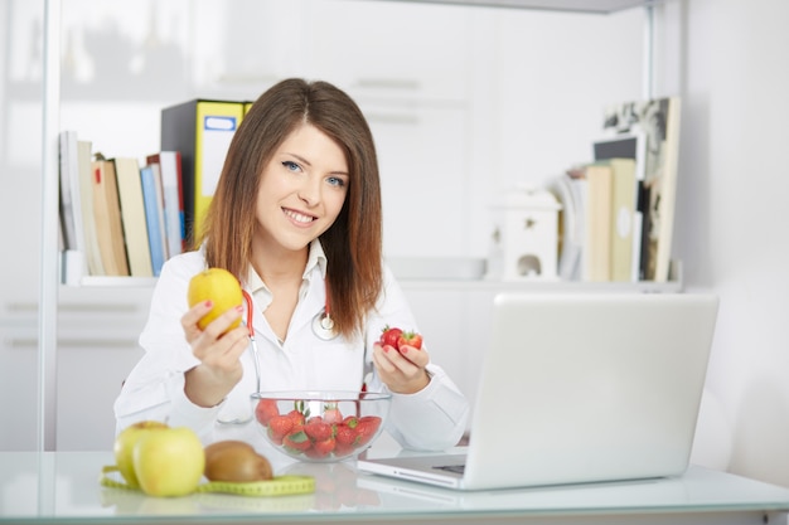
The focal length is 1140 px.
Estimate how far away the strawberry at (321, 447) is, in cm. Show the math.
Edge pixels: (306, 453), (336, 443)
Actual size ≈ 4.1 cm
Apparent size = √((336 − 306)² + (453 − 443)²) = 32 px
Depth = focal length × actual size / apparent size = 1140 × 4.1 / 32 = 146.1 cm
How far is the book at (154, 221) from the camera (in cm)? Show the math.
Edge pixels: (147, 166), (160, 271)
Actual size ≈ 22.0 cm
Apparent size = √((160 − 147)² + (271 − 166)²) = 106 px
Depth = focal length × actual size / apparent size = 1140 × 22.0 / 106 = 236.6 cm
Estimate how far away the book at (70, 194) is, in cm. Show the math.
Edge pixels: (65, 131), (73, 251)
Actual size ≈ 23.8 cm
Apparent size = √((73 − 65)² + (251 − 131)²) = 120 px
Depth = focal length × actual size / apparent size = 1140 × 23.8 / 120 = 226.1 cm
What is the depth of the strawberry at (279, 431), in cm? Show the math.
Edge pixels: (279, 415), (279, 444)
Actual size ≈ 3.8 cm
Apparent size = 444 − 415 = 29 px
Depth = focal length × actual size / apparent size = 1140 × 3.8 / 29 = 149.4 cm
